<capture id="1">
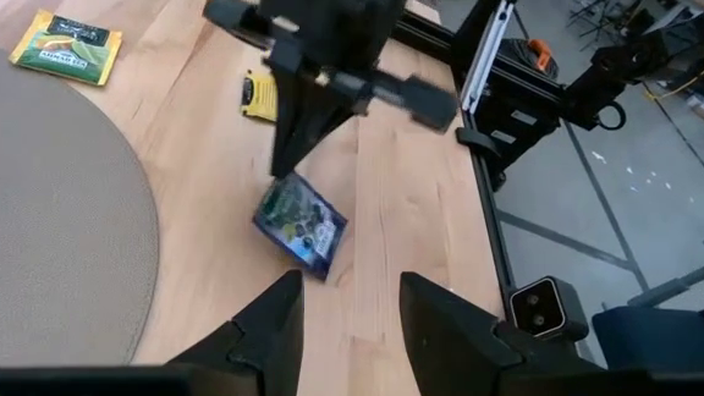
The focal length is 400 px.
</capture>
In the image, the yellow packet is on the left.
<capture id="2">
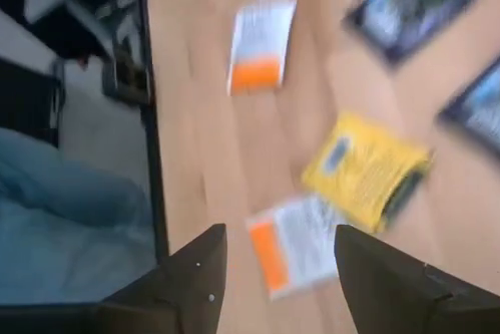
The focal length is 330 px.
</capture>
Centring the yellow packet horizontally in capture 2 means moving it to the left.
